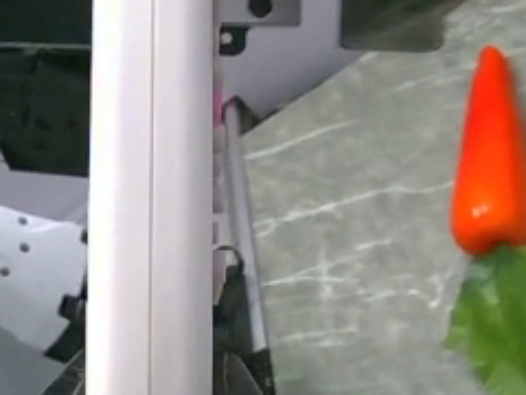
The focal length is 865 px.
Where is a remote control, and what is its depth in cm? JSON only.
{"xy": [150, 71], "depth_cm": 11.7}
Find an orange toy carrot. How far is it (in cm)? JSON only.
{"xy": [490, 159], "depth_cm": 50.3}
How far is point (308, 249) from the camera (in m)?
0.619
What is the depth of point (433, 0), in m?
0.138
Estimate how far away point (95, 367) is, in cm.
11.1
